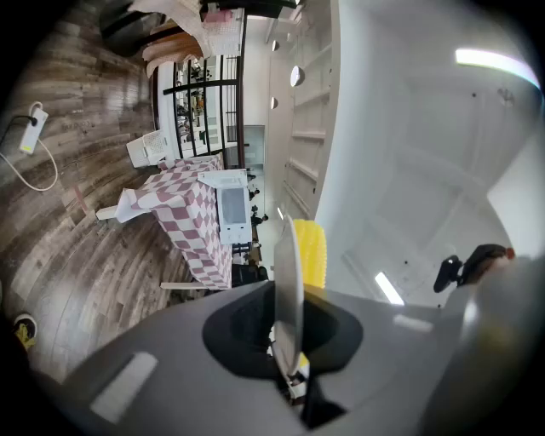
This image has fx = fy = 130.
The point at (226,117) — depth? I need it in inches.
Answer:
Maybe 170.7 inches.
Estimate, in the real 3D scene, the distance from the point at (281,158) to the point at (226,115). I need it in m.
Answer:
Just about 2.996 metres.
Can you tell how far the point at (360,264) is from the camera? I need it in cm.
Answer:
It's roughly 277.2 centimetres from the lens.
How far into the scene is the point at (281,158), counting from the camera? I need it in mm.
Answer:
Somewhere near 5352 millimetres.
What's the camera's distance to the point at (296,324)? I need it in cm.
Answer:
Its depth is about 7.3 centimetres.
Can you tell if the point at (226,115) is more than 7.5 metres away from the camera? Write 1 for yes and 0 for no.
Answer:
0
